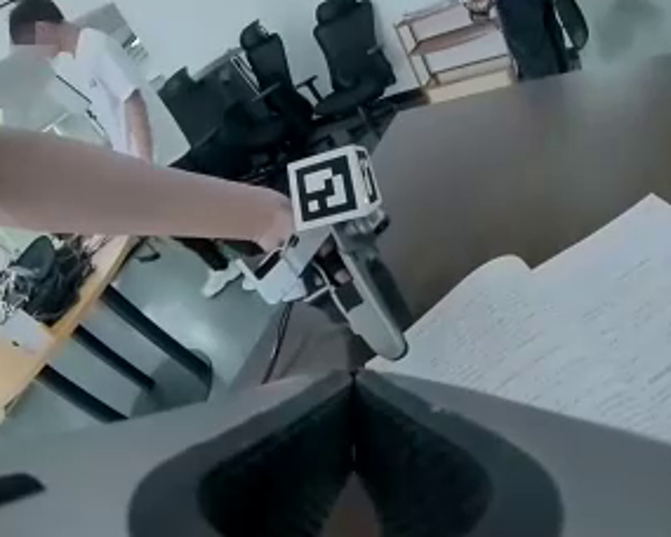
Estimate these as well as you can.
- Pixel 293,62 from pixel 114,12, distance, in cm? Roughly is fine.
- 251 centimetres.
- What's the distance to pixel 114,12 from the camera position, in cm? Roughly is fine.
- 315 centimetres.
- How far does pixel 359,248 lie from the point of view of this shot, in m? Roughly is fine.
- 0.31 metres.
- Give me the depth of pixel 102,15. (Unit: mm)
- 3052 millimetres.
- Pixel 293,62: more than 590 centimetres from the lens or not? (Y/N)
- N.
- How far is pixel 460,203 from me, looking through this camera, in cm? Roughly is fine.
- 46 centimetres.
